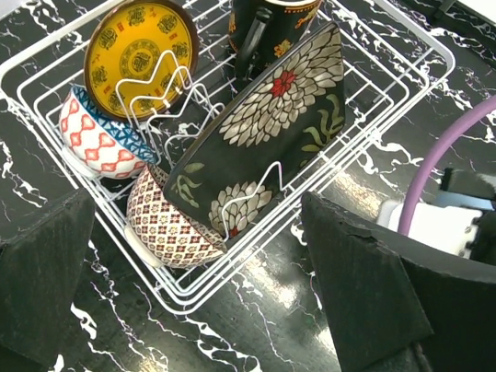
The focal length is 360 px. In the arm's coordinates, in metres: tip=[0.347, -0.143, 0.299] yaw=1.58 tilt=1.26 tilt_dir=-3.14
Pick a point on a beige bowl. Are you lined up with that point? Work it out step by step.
Beige bowl: pixel (174, 240)
Where the gripper would land if it went straight down: (194, 255)
Offset right in the picture ≈ -0.017 m
Offset up in the picture ≈ 0.010 m
Picture right, in the arm's axes = (cos(yaw), sin(yaw)) = (cos(1.58), sin(1.58)) = (-0.009, 1.000)
Picture up, in the arm's axes = (-sin(yaw), cos(yaw)) = (-1.000, -0.009)
Move = offset right × picture right + offset up × picture up = -0.017 × (-0.009, 1.000) + 0.010 × (-1.000, -0.009) = (-0.010, -0.017) m
Target = tip + move = (0.347, -0.143) + (-0.010, -0.017) = (0.337, -0.160) m
Length of the move = √((-0.010)² + (-0.017)²) = 0.01972 m
Lined up (within 0.02 m)? 0.01972 < 0.02, so yes
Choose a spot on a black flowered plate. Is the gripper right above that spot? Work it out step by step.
Black flowered plate: pixel (286, 116)
Where the gripper would land if it went straight down: (194, 255)
Offset right in the picture ≈ 0.089 m
Offset up in the picture ≈ 0.134 m
Picture right, in the arm's axes = (cos(yaw), sin(yaw)) = (cos(1.58), sin(1.58)) = (-0.009, 1.000)
Picture up, in the arm's axes = (-sin(yaw), cos(yaw)) = (-1.000, -0.009)
Move = offset right × picture right + offset up × picture up = 0.089 × (-0.009, 1.000) + 0.134 × (-1.000, -0.009) = (-0.135, 0.088) m
Target = tip + move = (0.347, -0.143) + (-0.135, 0.088) = (0.212, -0.055) m
Length of the move = √((-0.135)² + 0.088²) = 0.161 m
Lined up (within 0.02 m)? 0.161 ≥ 0.02, so no
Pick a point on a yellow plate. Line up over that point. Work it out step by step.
Yellow plate: pixel (147, 26)
Where the gripper would land if it went straight down: (194, 255)
Offset right in the picture ≈ -0.057 m
Offset up in the picture ≈ 0.250 m
Picture right, in the arm's axes = (cos(yaw), sin(yaw)) = (cos(1.58), sin(1.58)) = (-0.009, 1.000)
Picture up, in the arm's axes = (-sin(yaw), cos(yaw)) = (-1.000, -0.009)
Move = offset right × picture right + offset up × picture up = -0.057 × (-0.009, 1.000) + 0.250 × (-1.000, -0.009) = (-0.249, -0.059) m
Target = tip + move = (0.347, -0.143) + (-0.249, -0.059) = (0.098, -0.202) m
Length of the move = √((-0.249)² + (-0.059)²) = 0.256 m
Lined up to begin with (within 0.02 m)? 0.256 ≥ 0.02, so no
